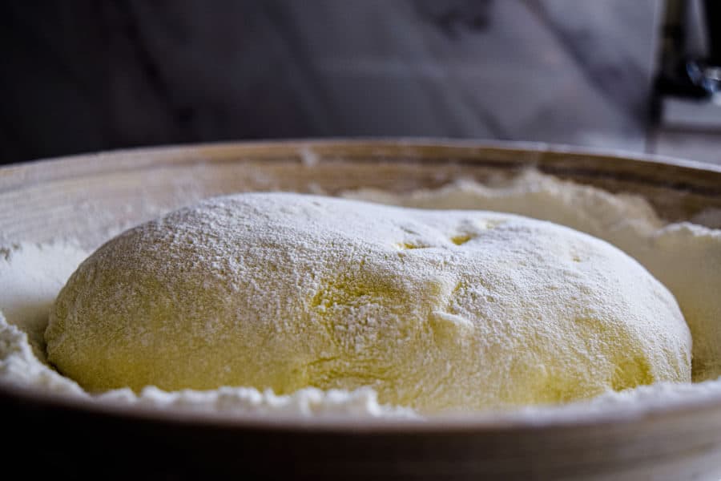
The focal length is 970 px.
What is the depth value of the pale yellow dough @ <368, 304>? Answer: Roughly 30.5 centimeters from the viewpoint.
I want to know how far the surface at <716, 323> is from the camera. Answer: Its depth is about 34.3 centimeters.
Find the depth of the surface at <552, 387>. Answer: I'd estimate 29.1 centimeters.
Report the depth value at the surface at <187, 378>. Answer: Somewhere near 29.5 centimeters.
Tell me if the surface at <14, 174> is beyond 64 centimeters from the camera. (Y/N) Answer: N.
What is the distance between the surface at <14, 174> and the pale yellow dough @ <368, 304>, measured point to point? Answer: It's about 17.5 centimeters.
